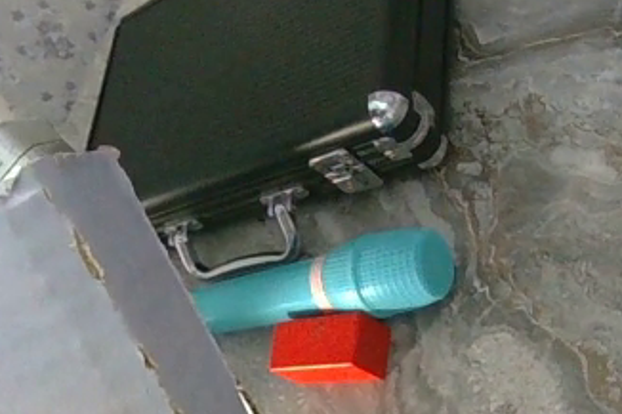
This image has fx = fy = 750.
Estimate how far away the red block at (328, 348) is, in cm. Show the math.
Actual span ~ 6.4 cm
Endpoints: (273, 348), (388, 348)
Apparent span = 388 - 273 = 115 px
Depth = focal length * actual span / apparent span = 750 * 6.4 / 115 = 41.7 cm
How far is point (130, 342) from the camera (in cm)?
8.1
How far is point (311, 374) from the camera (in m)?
0.414
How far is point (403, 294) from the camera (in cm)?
37.2
